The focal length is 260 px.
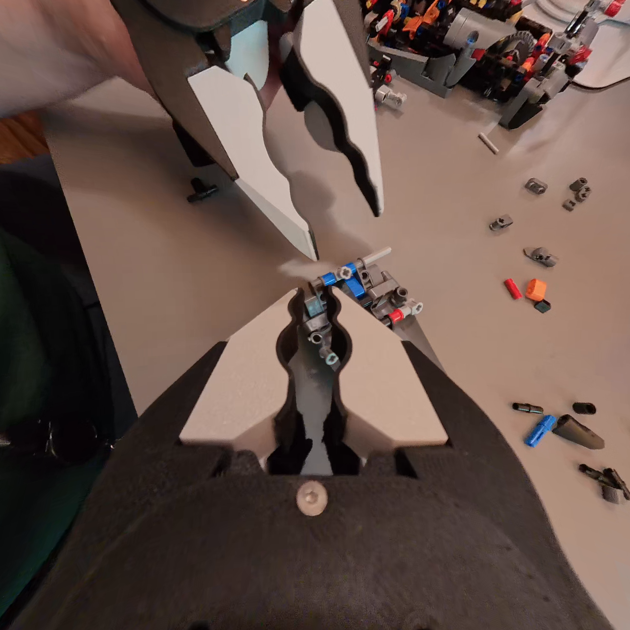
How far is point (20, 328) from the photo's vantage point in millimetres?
144

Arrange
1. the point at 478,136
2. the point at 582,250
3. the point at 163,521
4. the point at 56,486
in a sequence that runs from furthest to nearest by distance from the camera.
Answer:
the point at 478,136 > the point at 582,250 > the point at 56,486 > the point at 163,521

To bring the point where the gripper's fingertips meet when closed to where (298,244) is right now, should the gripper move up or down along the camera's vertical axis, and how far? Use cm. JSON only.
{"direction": "up", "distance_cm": 2.8}

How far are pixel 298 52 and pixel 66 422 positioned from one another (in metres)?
0.231

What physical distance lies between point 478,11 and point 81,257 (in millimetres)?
406

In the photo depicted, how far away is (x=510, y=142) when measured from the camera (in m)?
0.234

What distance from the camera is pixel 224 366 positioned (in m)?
0.083

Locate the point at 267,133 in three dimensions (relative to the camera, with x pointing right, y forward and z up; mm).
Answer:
(-40, 224, 154)

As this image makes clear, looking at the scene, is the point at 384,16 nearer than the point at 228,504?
No

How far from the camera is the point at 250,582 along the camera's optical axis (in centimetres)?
4.0

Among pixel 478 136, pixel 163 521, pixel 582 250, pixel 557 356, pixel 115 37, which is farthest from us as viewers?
pixel 478 136

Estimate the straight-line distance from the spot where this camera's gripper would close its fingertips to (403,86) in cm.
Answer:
23.6

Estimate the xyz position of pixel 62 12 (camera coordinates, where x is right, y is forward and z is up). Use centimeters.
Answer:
(-12.4, 13.0, 14.9)

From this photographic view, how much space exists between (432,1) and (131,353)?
389mm

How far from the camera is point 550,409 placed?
16.9cm

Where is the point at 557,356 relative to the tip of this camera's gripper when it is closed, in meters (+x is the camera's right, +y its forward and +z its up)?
(0.164, 0.027, -0.043)

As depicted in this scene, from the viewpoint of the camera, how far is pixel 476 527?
0.046 metres

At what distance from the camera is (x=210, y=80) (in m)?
0.114

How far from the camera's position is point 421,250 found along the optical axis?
19.9 centimetres

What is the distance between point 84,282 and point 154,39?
0.614 ft

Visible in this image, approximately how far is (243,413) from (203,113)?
12.8 centimetres

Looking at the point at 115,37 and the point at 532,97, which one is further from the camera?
the point at 532,97

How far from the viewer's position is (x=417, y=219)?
20.7 centimetres

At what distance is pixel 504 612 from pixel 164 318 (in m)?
0.190

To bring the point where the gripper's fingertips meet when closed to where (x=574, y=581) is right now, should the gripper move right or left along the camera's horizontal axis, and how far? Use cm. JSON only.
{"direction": "right", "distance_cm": 4.2}

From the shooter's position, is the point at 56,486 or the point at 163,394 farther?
the point at 56,486

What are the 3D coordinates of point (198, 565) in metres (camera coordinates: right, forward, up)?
(-0.018, 0.041, -0.039)
